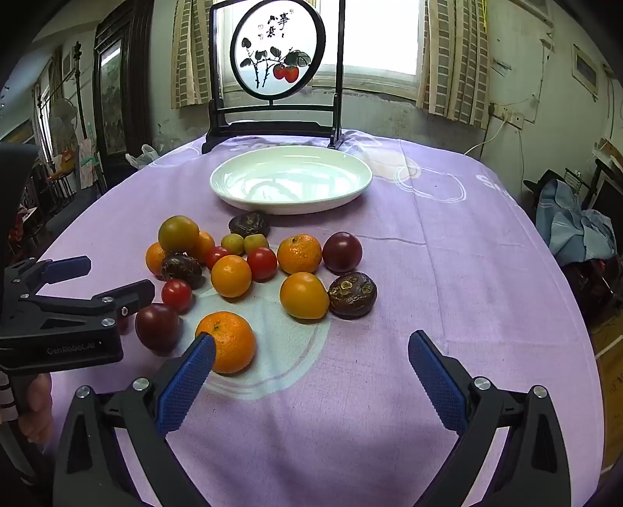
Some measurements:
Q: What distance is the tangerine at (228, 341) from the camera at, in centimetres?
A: approximately 14.5 centimetres
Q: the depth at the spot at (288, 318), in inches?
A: approximately 7.8 inches
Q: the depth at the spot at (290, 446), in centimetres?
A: approximately 12.3 centimetres
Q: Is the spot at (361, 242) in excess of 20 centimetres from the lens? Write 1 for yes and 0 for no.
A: 1
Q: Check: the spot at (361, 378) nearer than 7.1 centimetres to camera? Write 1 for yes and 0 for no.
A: 0
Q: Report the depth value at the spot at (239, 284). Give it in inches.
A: approximately 7.8 inches
